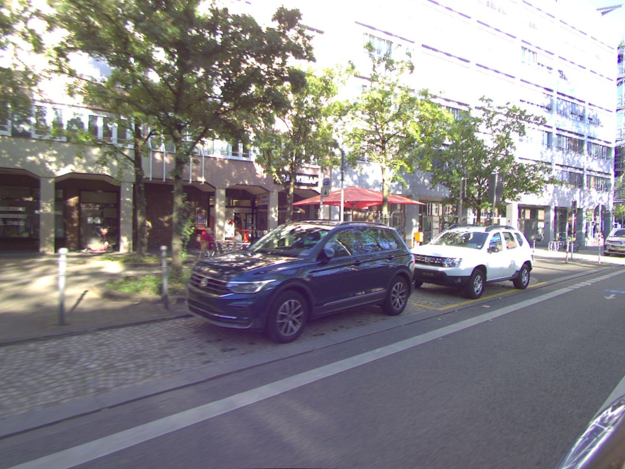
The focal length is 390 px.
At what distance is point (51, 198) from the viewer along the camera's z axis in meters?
16.1

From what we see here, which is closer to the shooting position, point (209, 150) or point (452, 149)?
point (209, 150)

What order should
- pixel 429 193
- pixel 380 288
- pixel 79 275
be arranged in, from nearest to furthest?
pixel 380 288
pixel 79 275
pixel 429 193

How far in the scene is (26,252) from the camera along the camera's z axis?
15.9 metres

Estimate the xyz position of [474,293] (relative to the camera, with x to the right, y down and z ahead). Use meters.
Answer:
(3.64, 1.28, 8.99)

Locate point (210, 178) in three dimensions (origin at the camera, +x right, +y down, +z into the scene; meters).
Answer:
(-5.29, -2.77, 19.79)

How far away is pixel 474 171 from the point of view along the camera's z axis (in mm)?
22097

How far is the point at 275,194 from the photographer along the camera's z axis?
71.6ft

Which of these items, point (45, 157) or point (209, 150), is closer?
point (45, 157)

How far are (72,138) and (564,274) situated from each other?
59.4ft

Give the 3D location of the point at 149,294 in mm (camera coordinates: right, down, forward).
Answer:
(-3026, 1076, 7064)

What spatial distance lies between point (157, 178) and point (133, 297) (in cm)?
1335

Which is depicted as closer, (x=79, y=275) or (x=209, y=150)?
(x=79, y=275)

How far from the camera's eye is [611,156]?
43710mm

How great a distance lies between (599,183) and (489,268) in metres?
42.0

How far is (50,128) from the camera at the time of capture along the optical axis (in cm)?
1092

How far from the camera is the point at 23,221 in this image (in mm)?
17964

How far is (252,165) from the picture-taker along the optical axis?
21.0 metres

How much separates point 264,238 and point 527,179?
69.0 feet

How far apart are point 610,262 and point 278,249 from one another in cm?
2084

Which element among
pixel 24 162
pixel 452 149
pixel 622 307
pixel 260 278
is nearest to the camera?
pixel 260 278

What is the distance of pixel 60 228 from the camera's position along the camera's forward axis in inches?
731

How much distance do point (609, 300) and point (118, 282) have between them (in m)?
10.7
